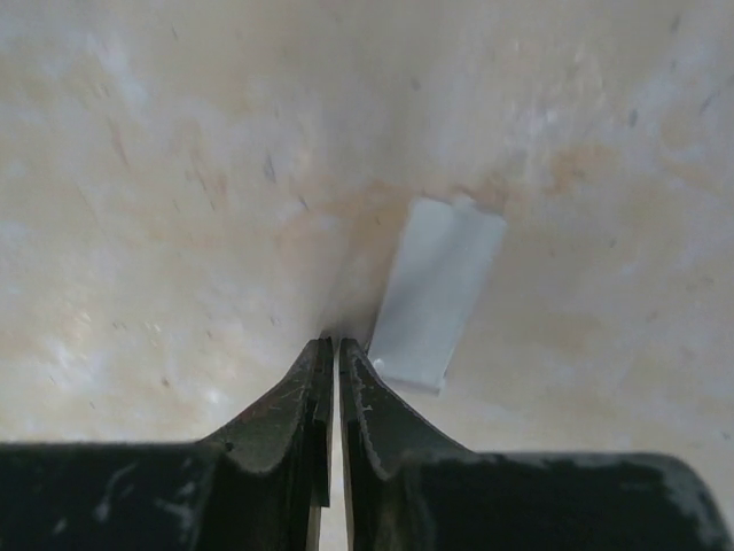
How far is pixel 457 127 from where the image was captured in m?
0.114

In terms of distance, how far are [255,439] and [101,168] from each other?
9.0 cm

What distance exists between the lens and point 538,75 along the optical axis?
0.107 meters

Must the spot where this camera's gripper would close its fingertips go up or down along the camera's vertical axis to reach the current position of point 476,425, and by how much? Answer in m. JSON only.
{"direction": "down", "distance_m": 0.027}

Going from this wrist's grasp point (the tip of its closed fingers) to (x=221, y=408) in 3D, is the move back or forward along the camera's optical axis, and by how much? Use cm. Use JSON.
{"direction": "forward", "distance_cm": 2.0}

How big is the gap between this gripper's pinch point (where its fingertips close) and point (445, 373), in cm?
3.5

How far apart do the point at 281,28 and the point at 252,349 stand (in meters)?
0.092

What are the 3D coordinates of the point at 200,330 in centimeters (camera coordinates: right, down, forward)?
(-5.2, 1.7, 15.1)

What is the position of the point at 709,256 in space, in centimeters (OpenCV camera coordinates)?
(8.5, -0.5, 12.6)

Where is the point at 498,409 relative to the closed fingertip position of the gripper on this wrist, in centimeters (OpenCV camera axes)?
(5.2, 2.1, 1.0)

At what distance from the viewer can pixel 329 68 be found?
0.109 metres

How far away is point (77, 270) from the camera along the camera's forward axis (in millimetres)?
143

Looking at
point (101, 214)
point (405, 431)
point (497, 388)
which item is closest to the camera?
point (405, 431)

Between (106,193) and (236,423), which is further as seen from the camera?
(106,193)

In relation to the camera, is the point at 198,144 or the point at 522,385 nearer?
the point at 198,144

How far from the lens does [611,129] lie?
0.112 metres

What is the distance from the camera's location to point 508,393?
0.154 meters

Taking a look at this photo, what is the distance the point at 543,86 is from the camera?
10.8cm

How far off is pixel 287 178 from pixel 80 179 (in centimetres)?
5.6

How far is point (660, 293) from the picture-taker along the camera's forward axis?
132mm

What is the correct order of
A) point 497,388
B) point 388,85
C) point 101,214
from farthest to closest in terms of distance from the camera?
point 497,388 > point 101,214 > point 388,85

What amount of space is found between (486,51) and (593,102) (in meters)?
0.026

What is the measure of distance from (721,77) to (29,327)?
0.200 metres

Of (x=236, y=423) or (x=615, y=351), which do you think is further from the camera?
(x=615, y=351)

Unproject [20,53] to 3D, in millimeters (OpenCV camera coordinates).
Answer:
(-82, -52, 112)

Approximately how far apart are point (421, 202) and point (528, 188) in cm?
2.5

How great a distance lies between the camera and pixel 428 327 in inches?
5.66
